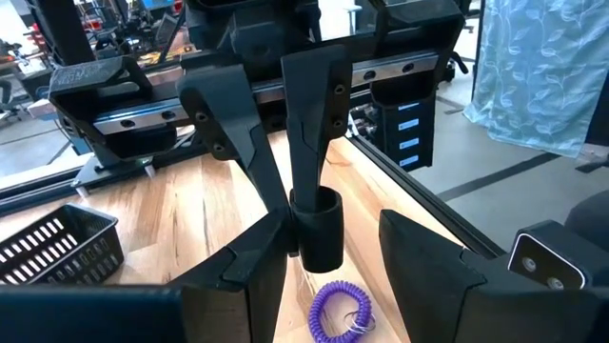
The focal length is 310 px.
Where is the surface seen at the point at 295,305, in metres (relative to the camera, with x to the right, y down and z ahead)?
(-0.009, 0.107, 0.251)

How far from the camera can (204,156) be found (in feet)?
1.74

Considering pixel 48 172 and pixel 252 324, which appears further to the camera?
pixel 48 172

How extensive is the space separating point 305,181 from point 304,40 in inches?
2.83

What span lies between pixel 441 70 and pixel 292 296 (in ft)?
0.67

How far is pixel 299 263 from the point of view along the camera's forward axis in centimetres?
28.9

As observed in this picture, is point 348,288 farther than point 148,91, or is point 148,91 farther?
point 348,288

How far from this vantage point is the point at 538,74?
69.16 inches

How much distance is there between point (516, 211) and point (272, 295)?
1.71 m

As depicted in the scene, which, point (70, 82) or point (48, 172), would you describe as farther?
point (48, 172)

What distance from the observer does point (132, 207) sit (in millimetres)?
433

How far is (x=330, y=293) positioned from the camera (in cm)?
24.9

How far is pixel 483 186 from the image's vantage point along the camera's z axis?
1.65m

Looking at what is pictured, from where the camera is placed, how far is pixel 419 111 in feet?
2.03

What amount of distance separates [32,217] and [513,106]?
7.572ft

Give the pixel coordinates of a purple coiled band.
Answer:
(341, 310)

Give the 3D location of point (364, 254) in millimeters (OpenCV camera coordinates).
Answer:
(53, 74, 282)

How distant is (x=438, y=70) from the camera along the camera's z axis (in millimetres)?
161
